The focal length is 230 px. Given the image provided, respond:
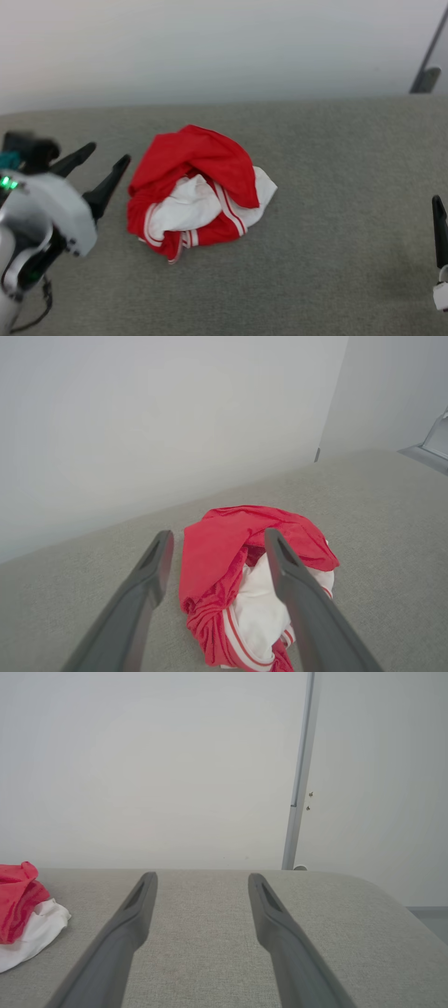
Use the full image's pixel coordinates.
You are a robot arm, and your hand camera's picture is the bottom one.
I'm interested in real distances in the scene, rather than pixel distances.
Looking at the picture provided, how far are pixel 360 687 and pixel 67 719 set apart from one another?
0.69 metres

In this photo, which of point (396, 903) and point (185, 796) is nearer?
point (396, 903)

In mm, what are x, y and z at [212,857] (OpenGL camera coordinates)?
(-32, -49, -636)

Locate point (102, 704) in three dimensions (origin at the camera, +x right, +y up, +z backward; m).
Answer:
(-0.268, 0.302, -0.480)

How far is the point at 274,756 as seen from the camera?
563 millimetres

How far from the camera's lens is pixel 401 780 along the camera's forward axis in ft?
2.15

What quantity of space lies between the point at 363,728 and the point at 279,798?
0.867ft

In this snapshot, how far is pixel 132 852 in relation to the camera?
0.60 m

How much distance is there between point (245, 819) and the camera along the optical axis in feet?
2.00

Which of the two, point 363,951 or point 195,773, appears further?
point 195,773

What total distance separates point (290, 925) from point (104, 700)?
0.60m

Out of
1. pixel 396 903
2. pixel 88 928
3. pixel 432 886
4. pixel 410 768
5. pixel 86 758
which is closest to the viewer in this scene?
pixel 88 928

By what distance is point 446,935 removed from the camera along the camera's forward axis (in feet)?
2.96

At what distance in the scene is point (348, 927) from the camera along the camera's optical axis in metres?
0.34

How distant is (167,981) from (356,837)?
65.9 cm

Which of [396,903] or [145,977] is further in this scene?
[396,903]

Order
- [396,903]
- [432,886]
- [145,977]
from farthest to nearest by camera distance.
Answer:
[432,886] → [396,903] → [145,977]

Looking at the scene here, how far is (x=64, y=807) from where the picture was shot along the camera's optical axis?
544 millimetres

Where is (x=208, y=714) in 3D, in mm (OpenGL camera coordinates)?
(-35, 281, -515)

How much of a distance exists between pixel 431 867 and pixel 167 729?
88.6cm

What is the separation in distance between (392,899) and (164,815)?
0.50 m

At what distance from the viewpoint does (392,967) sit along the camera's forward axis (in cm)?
27.6

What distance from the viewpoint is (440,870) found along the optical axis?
0.78 m
